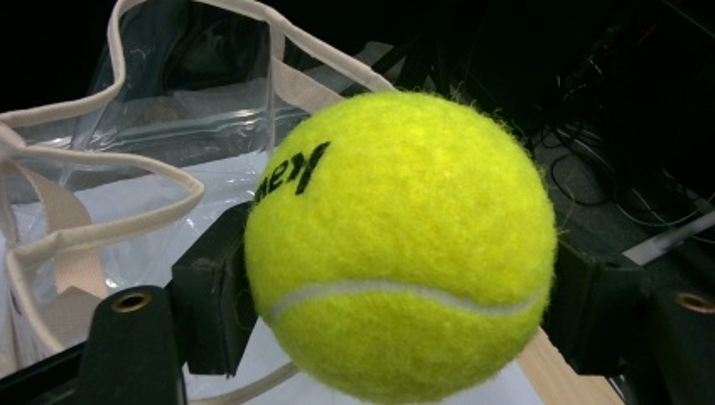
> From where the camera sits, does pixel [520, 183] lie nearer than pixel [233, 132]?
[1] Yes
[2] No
[1] Yes
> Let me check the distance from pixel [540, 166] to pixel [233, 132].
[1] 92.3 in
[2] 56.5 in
[2] 56.5 in
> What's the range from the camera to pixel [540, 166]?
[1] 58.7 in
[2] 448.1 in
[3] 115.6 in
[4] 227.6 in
[1] 58.7 in
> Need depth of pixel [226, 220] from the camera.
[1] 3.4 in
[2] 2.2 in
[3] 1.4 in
[1] 3.4 in
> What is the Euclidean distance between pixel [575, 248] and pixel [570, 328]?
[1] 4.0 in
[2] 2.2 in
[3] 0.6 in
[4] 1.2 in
[3] 0.6 in
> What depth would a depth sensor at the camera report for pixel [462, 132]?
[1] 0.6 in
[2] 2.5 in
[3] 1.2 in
[2] 2.5 in
